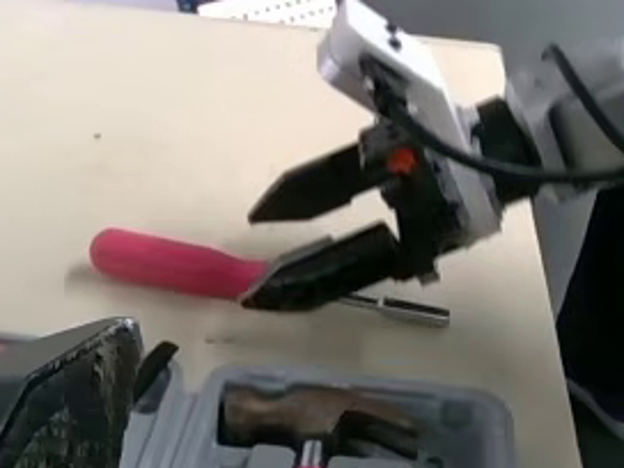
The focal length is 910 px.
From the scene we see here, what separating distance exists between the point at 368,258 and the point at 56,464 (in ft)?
1.006

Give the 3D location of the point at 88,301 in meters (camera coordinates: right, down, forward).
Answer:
(-0.100, 0.031, 0.412)

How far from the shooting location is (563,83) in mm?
357

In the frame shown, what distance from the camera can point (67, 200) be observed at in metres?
0.488

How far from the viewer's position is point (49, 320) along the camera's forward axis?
39.8 cm

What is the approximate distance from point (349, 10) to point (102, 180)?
0.220 m

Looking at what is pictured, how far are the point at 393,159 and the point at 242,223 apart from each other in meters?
0.139

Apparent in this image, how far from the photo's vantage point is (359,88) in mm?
346

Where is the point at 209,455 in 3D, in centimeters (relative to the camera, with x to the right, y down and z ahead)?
(-3.5, 7.8, 31.8)

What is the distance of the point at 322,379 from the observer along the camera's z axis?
342 millimetres

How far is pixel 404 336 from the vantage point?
40.2 centimetres

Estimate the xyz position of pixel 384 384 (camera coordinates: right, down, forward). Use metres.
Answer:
(0.028, 0.058, 0.341)

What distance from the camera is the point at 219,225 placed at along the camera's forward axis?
474 mm

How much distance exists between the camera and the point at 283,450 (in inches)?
12.46

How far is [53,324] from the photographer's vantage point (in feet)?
1.295
